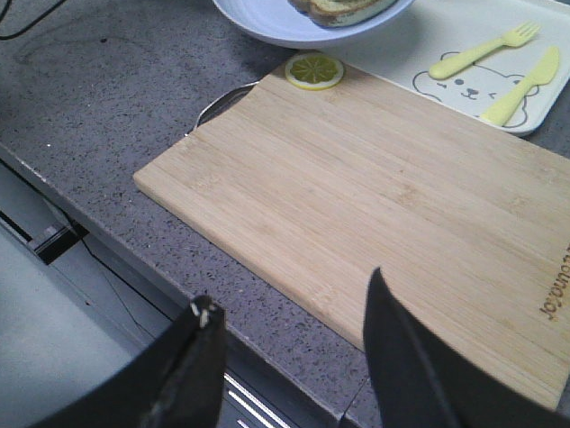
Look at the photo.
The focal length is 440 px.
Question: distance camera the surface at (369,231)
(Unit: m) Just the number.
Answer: 0.329

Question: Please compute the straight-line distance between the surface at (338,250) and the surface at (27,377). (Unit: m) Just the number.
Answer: 1.109

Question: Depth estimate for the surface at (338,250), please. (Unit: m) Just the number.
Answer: 0.319

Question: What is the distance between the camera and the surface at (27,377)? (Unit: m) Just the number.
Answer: 1.114

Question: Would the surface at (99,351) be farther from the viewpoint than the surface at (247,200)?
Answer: yes

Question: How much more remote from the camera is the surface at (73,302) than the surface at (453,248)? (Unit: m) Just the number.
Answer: 0.916

